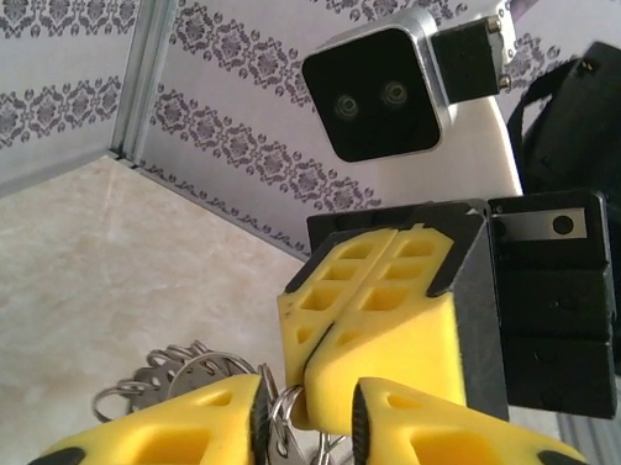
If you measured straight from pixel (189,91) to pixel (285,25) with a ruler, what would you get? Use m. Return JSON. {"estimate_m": 0.184}
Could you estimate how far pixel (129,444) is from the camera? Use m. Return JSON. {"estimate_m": 0.068}
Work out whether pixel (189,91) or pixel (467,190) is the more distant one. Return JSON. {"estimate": "pixel (189,91)"}
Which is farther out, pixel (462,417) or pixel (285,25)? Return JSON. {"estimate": "pixel (285,25)"}
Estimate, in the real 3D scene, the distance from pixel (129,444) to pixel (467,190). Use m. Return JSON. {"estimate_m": 0.140}
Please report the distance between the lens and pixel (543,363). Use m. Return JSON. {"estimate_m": 0.153}
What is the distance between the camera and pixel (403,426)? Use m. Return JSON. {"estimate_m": 0.072}
